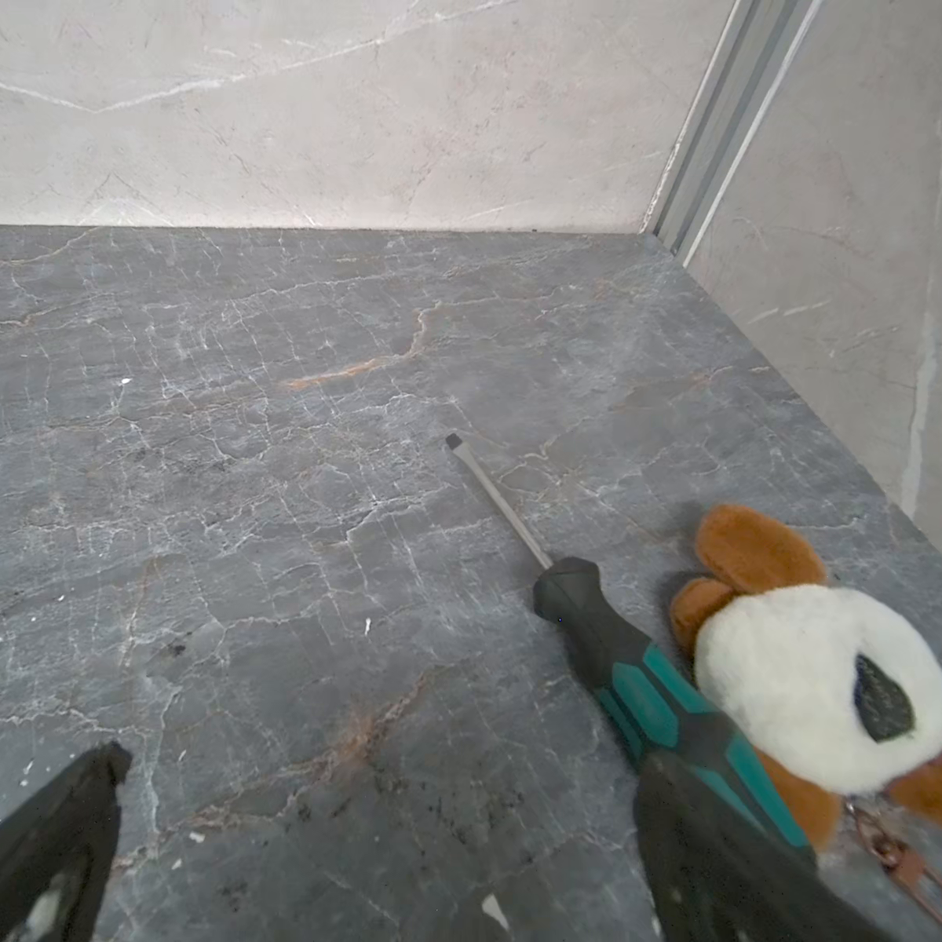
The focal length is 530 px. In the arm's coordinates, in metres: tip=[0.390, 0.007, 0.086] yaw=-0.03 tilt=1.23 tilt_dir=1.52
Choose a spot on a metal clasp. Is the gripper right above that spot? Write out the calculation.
Metal clasp: at (901, 861)
Going straight down, the gripper lands at: (377, 861)
Gap right in the image ≈ 0.161 m
Gap up in the image ≈ 0.003 m
Image right, in the arm's axes = (cos(yaw), sin(yaw)) = (cos(-0.03), sin(-0.03)) = (1.000, -0.030)
Image up, in the arm's axes = (-sin(yaw), cos(yaw)) = (0.030, 1.000)
Move = gap right × image right + gap up × image up = 0.161 × (1.000, -0.030) + 0.003 × (0.030, 1.000) = (0.161, -0.002) m
New position = tip + move = (0.390, 0.007) + (0.161, -0.002) = (0.551, 0.005) m
Distance to move = √(0.161² + (-0.002)²) = 0.161 m
Lined up (within 0.02 m)? 0.161 ≥ 0.02, so no
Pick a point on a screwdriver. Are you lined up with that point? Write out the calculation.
Screwdriver: at (660, 714)
Going straight down, the gripper lands at: (377, 861)
Gap right in the image ≈ 0.084 m
Gap up in the image ≈ 0.033 m
Image right, in the arm's axes = (cos(yaw), sin(yaw)) = (cos(-0.03), sin(-0.03)) = (1.000, -0.030)
Image up, in the arm's axes = (-sin(yaw), cos(yaw)) = (0.030, 1.000)
Move = gap right × image right + gap up × image up = 0.084 × (1.000, -0.030) + 0.033 × (0.030, 1.000) = (0.085, 0.030) m
New position = tip + move = (0.390, 0.007) + (0.085, 0.030) = (0.475, 0.037) m
Distance to move = √(0.085² + 0.030²) = 0.090 m
Lined up (within 0.02 m)? 0.090 ≥ 0.02, so no
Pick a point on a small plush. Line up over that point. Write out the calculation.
Small plush: at (828, 681)
Going straight down, the gripper lands at: (377, 861)
Gap right in the image ≈ 0.135 m
Gap up in the image ≈ 0.040 m
Image right, in the arm's axes = (cos(yaw), sin(yaw)) = (cos(-0.03), sin(-0.03)) = (1.000, -0.030)
Image up, in the arm's axes = (-sin(yaw), cos(yaw)) = (0.030, 1.000)
Move = gap right × image right + gap up × image up = 0.135 × (1.000, -0.030) + 0.040 × (0.030, 1.000) = (0.136, 0.036) m
New position = tip + move = (0.390, 0.007) + (0.136, 0.036) = (0.526, 0.043) m
Distance to move = √(0.136² + 0.036²) = 0.141 m
Already lined up (within 0.02 m)? 0.141 ≥ 0.02, so no
